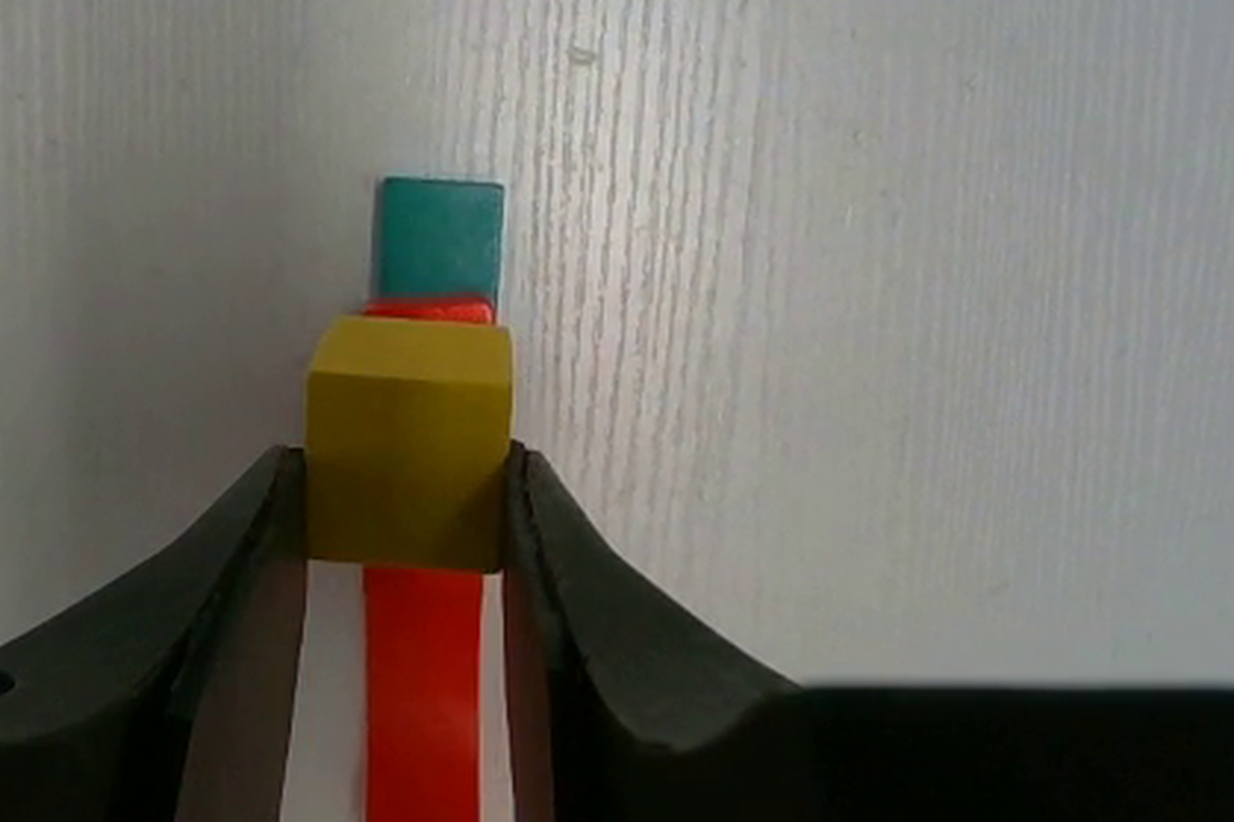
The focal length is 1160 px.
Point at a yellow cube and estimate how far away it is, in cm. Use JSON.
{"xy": [407, 393], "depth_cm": 13.7}
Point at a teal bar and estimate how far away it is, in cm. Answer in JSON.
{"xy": [440, 228], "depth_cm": 24.3}
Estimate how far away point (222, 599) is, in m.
0.095
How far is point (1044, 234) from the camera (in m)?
0.258
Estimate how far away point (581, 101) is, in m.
0.251
